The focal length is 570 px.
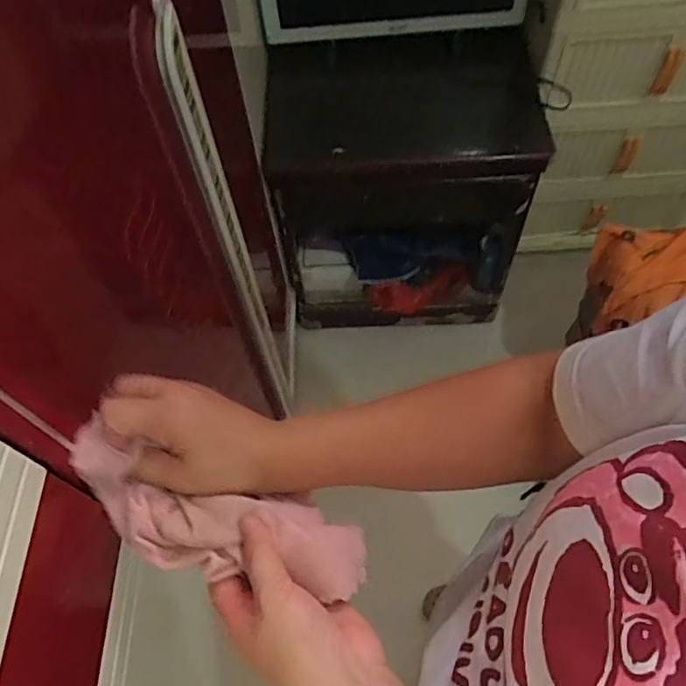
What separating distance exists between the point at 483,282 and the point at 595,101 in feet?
1.88

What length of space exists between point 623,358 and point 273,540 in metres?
0.24

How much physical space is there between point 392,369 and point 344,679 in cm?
161.6

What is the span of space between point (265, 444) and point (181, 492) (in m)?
0.07

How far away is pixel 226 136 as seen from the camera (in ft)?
3.99

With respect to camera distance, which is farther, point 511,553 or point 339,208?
point 339,208

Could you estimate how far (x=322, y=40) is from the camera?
1.33 metres

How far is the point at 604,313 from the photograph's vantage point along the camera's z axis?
3.856ft

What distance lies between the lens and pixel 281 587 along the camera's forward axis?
0.34m

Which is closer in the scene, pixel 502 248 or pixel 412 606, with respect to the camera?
pixel 412 606

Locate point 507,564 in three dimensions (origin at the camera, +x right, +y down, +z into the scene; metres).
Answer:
(0.115, 0.155, 0.400)

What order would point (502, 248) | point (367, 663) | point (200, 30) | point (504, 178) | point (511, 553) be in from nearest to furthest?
1. point (367, 663)
2. point (511, 553)
3. point (200, 30)
4. point (504, 178)
5. point (502, 248)

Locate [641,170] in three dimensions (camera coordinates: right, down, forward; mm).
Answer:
(808, -468, 1554)

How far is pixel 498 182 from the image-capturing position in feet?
4.26

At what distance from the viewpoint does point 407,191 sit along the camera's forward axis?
1335mm

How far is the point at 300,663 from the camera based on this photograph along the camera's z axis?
0.31 meters

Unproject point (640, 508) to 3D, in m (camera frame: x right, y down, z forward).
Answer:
(0.139, 0.077, 0.268)

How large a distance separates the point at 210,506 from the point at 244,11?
1.25 meters

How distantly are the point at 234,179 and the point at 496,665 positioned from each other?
1175mm

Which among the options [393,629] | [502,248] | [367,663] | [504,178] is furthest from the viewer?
[502,248]

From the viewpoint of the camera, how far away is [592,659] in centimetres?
25.8

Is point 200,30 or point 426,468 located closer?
point 426,468

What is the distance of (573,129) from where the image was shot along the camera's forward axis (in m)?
1.43
